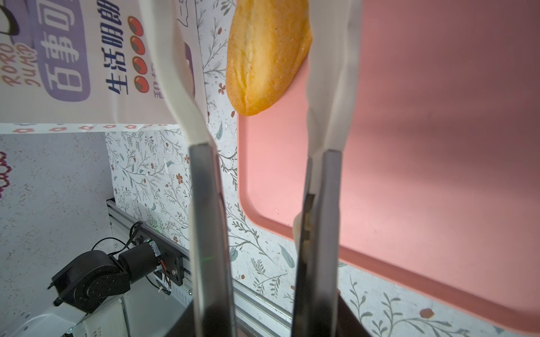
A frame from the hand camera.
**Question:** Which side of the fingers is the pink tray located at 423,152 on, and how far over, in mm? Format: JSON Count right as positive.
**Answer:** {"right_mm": 118}

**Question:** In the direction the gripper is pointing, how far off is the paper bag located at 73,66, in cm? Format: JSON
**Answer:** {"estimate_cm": 10.9}

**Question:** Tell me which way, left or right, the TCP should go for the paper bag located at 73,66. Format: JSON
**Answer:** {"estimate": "left"}

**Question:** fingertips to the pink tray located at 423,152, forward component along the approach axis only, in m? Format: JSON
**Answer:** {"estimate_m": 0.067}

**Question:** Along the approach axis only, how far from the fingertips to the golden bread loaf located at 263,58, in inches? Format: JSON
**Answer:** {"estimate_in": 4.5}

